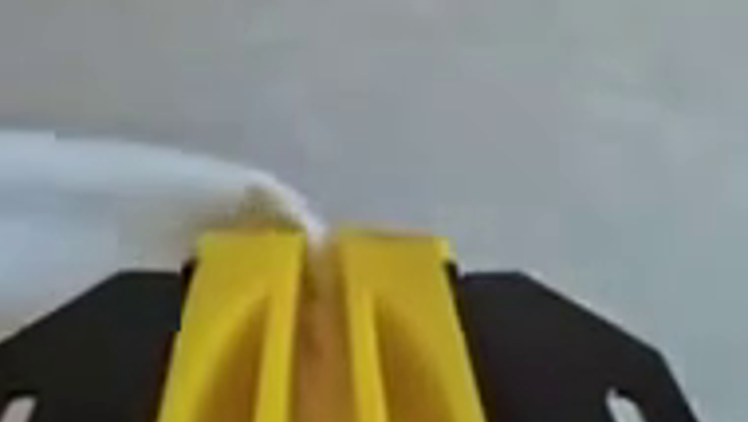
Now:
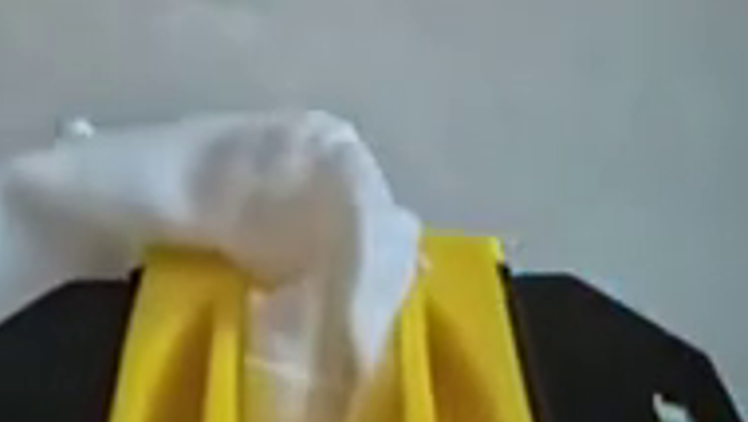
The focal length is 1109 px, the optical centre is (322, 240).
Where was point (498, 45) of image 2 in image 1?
out of view
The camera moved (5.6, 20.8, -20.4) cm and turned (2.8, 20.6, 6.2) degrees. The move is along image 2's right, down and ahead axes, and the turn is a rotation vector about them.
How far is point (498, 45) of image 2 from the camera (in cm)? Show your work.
In image 1: out of view, so can't triangulate
Depth: about 153.7 cm
